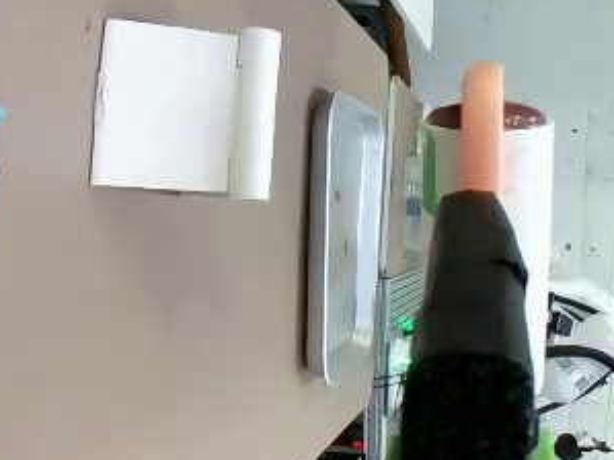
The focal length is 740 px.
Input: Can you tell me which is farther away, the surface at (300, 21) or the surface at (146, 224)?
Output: The surface at (300, 21).
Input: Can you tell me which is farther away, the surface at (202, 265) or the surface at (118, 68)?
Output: The surface at (202, 265).
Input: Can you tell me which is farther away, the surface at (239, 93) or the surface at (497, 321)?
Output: The surface at (239, 93).
